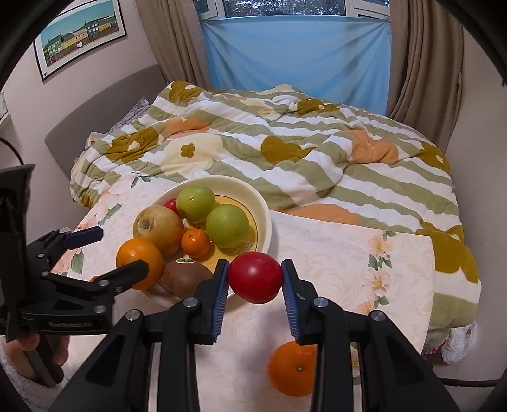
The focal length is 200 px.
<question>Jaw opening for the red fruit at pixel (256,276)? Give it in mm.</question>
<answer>31 millimeters</answer>
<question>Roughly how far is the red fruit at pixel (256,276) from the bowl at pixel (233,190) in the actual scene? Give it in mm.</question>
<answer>204 millimeters</answer>
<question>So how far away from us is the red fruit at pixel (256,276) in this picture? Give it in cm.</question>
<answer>9.9 centimeters</answer>
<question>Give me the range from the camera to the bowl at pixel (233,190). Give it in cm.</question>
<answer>28.8 centimeters</answer>
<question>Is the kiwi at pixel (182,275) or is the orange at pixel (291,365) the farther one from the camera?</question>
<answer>the kiwi</answer>
